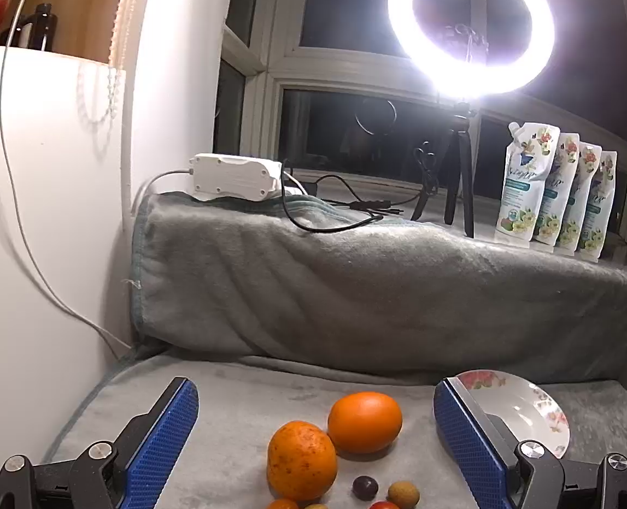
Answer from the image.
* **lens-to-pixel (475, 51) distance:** 403 millimetres
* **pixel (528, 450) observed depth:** 63 millimetres
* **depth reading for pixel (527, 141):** 509 millimetres
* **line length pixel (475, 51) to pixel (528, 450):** 534 millimetres
